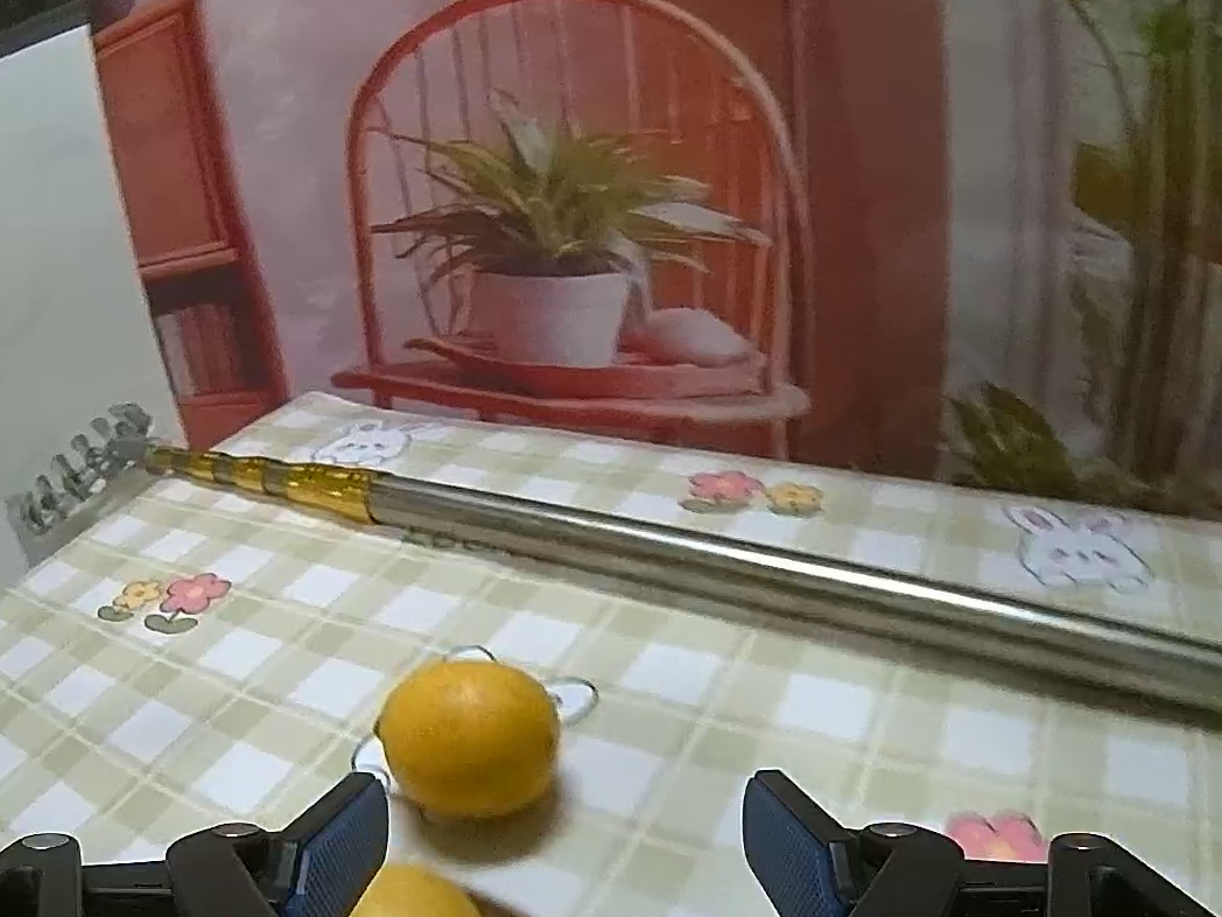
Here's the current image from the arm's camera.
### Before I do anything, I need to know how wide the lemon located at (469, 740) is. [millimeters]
62 millimeters.

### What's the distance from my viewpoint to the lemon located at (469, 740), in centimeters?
28 centimeters.

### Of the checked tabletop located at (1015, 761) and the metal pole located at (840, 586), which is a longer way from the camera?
The metal pole.

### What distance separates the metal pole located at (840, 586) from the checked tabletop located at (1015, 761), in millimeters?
108 millimeters.

